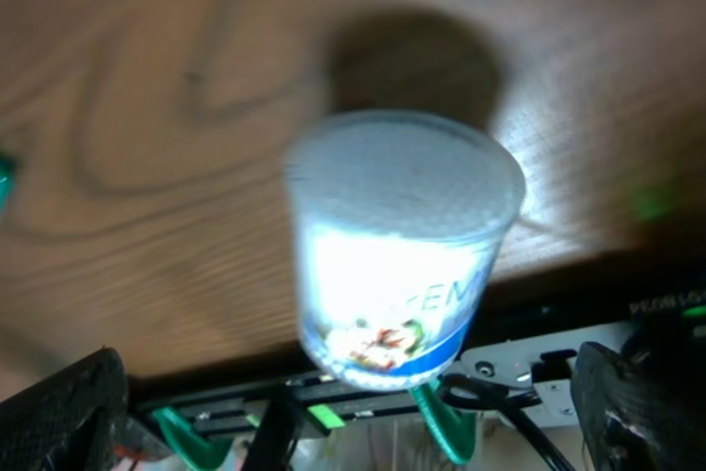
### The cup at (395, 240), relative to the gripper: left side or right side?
right

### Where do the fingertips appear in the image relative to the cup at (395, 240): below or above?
below

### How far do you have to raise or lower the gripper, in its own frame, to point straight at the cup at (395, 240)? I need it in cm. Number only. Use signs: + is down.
-1.5

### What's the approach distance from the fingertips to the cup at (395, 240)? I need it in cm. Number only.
4.0

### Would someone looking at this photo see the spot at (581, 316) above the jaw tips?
yes

